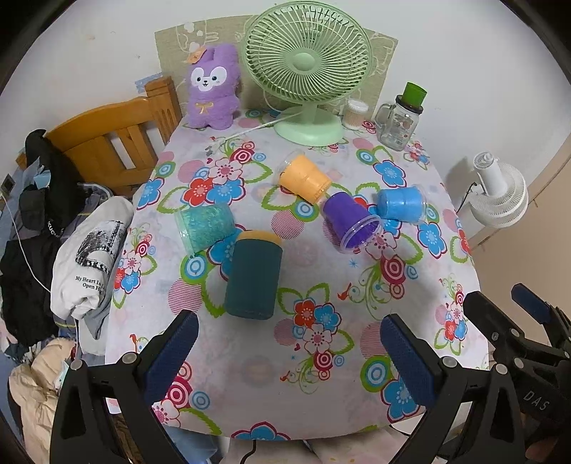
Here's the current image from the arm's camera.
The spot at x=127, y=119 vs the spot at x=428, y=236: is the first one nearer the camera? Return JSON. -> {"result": false}
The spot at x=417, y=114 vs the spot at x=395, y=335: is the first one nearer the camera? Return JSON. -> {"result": false}
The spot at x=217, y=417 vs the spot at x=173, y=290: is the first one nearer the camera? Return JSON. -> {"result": true}
